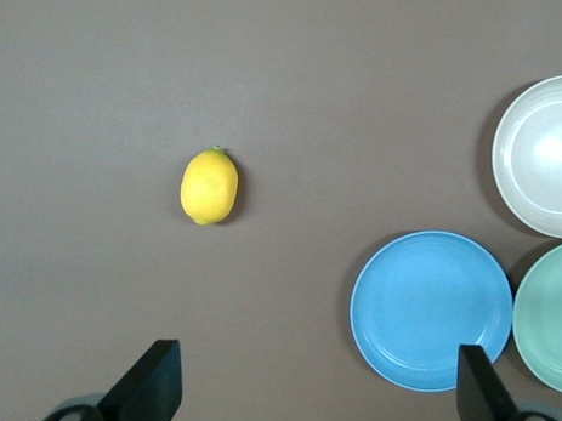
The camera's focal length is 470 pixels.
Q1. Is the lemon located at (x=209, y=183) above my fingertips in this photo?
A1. yes

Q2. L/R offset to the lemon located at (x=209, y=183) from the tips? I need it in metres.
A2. 0.145 m left

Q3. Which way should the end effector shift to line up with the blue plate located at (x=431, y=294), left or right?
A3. right

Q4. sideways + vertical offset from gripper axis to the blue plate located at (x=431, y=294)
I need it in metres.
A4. 0.112 m right / 0.105 m down

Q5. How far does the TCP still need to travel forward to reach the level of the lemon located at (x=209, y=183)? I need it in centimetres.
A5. 36.0 cm

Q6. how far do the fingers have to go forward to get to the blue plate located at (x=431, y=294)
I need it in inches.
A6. 16.4 in

